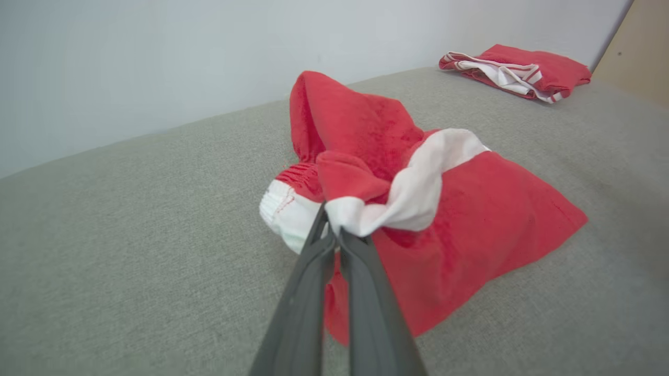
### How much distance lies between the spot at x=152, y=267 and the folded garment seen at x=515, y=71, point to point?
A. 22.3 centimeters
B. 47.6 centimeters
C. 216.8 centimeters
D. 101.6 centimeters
B.

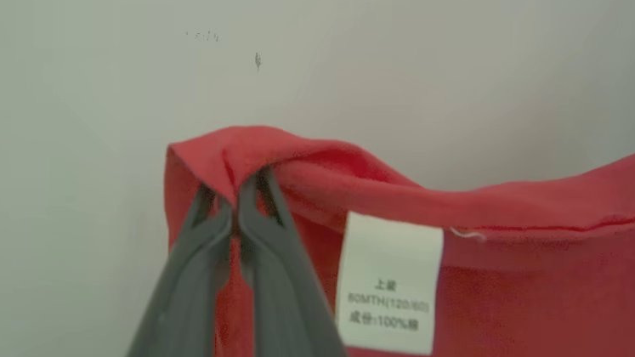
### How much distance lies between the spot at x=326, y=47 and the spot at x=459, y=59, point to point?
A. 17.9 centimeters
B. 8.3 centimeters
A.

